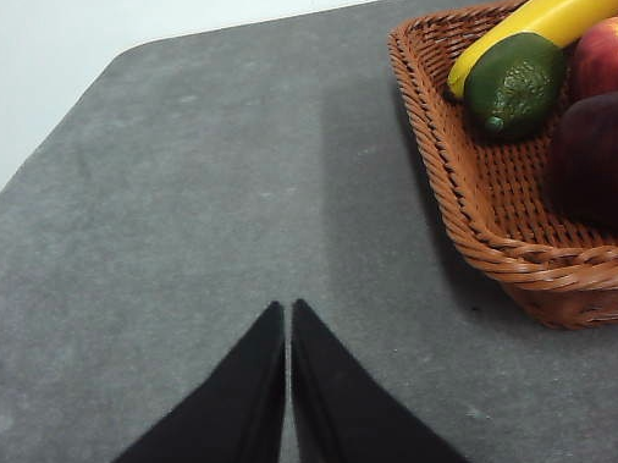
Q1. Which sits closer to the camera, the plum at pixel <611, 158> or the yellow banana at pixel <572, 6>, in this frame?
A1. Closer: the plum

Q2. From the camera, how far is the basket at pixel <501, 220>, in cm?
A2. 30 cm, roughly.

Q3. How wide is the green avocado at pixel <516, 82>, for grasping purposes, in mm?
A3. It measures about 52 mm.

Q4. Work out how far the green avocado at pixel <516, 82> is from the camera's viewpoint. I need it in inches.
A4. Roughly 13 in.

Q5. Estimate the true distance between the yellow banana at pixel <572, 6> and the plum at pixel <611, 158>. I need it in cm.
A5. Roughly 17 cm.

